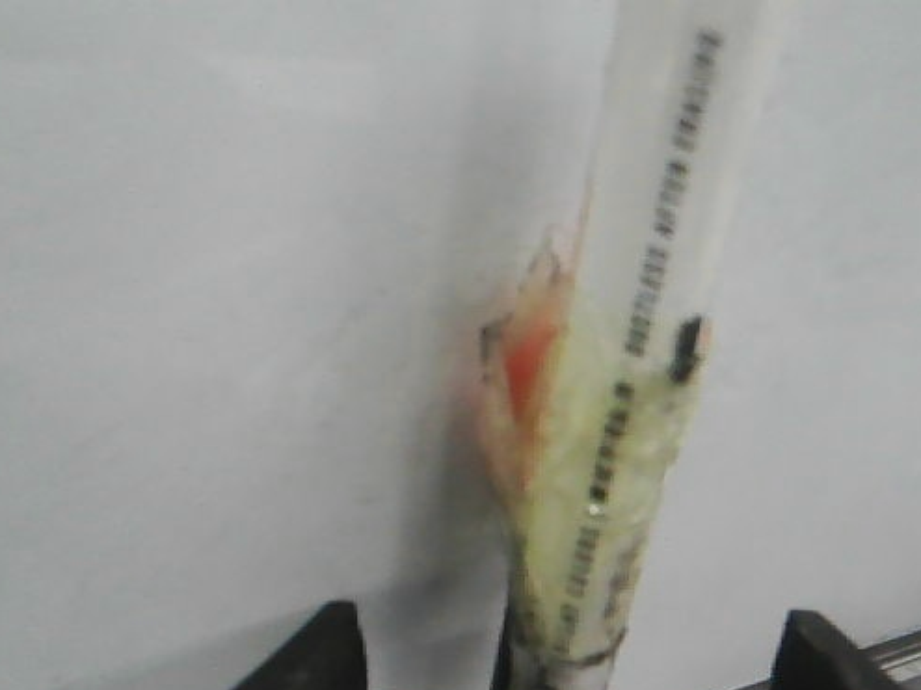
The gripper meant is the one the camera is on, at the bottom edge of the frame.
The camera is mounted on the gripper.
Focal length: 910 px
* **TCP correction for the marker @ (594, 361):** Right: 0.2 centimeters, up: 4.8 centimeters.
